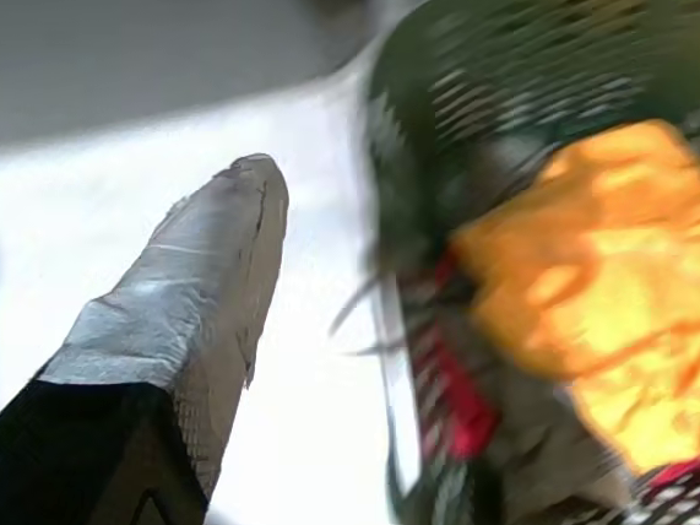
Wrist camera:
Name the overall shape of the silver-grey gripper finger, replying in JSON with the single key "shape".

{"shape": "tapered with a rounded tip"}

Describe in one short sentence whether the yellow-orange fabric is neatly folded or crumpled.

The yellow-orange fabric is crumpled.

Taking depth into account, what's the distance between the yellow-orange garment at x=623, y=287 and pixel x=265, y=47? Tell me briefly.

Roughly 31.1 cm in a straight line.

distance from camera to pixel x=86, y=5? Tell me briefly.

Maybe 47.4 cm.

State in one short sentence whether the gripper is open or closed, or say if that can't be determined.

It can't be determined for sure, as only one tapering end of the gripper is clearly in view.

